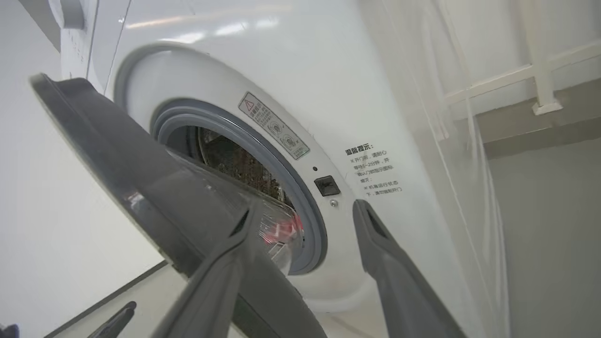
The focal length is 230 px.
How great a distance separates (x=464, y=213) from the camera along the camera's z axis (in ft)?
0.77

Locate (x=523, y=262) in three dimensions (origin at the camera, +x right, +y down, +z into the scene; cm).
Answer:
(52.3, 17.4, 52.0)

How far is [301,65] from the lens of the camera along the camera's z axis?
0.534 ft

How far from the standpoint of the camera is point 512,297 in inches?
18.69

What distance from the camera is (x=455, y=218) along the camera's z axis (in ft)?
0.67

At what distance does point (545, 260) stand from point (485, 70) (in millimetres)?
797

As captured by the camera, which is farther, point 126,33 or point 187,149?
point 187,149

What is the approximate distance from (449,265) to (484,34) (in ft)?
3.61

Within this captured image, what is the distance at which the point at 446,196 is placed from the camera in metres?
0.19

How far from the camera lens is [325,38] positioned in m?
0.14

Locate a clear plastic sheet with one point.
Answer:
(450,117)

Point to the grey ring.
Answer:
(307, 206)

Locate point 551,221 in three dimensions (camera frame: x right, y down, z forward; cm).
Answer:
(64.1, 8.5, 55.8)

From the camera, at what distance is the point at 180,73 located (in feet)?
0.83

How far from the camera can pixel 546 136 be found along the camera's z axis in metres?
0.75

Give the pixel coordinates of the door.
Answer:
(117, 155)

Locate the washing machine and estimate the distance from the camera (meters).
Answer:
(328, 70), 0.156 meters

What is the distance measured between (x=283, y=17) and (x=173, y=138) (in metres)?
0.30

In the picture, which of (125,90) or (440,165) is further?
(125,90)

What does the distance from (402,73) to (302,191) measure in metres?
0.16
